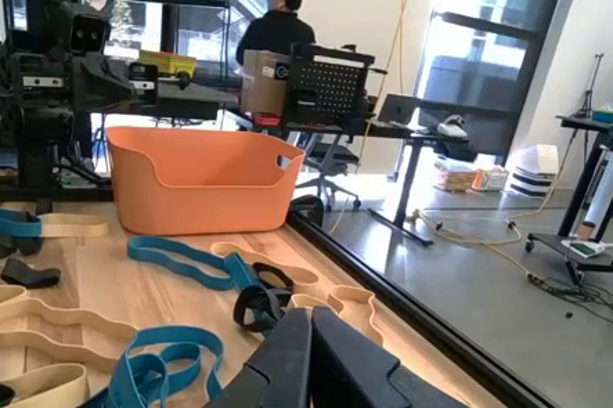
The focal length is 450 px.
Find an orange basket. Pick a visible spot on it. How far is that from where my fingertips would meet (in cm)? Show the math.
Where the fingertips would meet: at (313, 326), depth ≈ 10.9 cm
Orange basket: at (194, 192), depth ≈ 59.1 cm
Ahead = object depth − fingertip depth = 59.1 − 10.9 = 48.2 cm
Right of the fingertips ≈ -11.0 cm
Down from the fingertips ≈ -9.3 cm
Total distance = √(ahead² + right² + down²) = √(48.2² + (-11.0)² + (-9.3)²) = 50.3 cm
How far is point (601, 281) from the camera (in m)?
2.957
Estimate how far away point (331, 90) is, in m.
2.454
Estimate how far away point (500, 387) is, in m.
0.383
